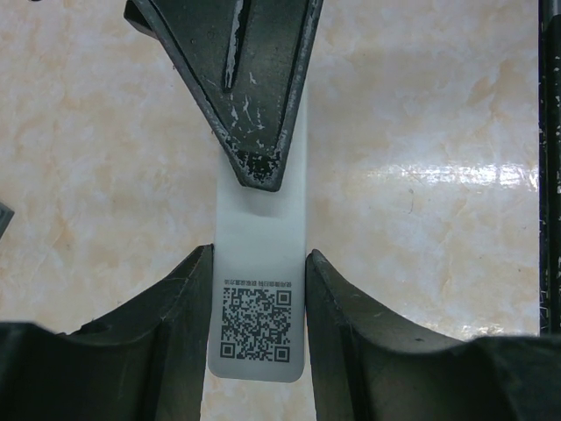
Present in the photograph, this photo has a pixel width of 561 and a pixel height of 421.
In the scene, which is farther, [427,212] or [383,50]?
[383,50]

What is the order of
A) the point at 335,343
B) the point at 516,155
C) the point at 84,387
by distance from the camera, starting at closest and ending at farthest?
the point at 84,387 → the point at 335,343 → the point at 516,155

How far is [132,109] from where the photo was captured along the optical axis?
415 mm

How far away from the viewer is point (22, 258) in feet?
1.339

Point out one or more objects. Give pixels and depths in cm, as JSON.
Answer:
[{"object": "remote control", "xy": [260, 232], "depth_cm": 13.8}]

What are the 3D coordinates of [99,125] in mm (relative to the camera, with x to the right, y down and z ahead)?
(-208, -97, 421)

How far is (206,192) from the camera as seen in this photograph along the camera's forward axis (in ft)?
1.220

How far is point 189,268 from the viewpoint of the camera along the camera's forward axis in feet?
0.384

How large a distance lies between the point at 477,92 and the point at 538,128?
5.5 centimetres

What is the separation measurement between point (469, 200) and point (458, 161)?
0.034m

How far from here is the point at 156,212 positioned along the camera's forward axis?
1.247 ft

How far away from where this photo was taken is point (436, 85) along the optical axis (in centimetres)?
34.2

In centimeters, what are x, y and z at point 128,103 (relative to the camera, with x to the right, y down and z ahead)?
(-17.3, -12.1, 41.8)

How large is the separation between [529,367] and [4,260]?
0.511m

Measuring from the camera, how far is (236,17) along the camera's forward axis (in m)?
0.117

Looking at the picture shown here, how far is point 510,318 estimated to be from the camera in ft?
0.959

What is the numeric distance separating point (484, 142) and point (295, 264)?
0.259 m

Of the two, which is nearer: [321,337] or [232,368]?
[321,337]
